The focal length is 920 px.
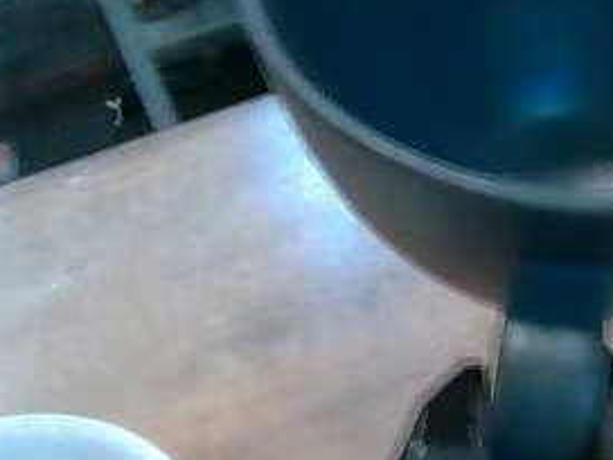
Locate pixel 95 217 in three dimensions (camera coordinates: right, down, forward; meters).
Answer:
(-0.092, -0.005, 0.435)

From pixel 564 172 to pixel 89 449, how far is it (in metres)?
0.15

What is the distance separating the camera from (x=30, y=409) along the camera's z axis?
0.35 meters

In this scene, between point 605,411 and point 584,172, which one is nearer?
point 605,411

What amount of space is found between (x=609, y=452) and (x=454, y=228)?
0.03m

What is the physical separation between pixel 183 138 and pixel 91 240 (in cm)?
7.3

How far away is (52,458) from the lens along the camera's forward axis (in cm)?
25.3

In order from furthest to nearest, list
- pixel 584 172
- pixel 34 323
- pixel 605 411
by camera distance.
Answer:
pixel 34 323
pixel 584 172
pixel 605 411

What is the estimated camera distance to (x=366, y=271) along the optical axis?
357mm

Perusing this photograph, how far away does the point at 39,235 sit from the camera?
0.44 meters

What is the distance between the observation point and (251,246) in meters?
0.39

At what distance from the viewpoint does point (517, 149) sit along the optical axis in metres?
0.16

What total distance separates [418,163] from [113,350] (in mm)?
290

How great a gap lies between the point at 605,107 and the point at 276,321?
0.21 m

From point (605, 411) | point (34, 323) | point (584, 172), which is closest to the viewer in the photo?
point (605, 411)

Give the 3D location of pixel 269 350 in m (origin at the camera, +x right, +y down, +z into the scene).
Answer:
(-0.012, 0.044, 0.337)

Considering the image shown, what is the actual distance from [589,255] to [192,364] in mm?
266

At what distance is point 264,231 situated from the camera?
394 mm

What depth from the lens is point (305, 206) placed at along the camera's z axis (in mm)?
400

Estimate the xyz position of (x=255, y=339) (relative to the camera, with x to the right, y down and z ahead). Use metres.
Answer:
(-0.017, 0.040, 0.343)

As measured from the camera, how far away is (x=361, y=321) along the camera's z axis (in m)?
0.34
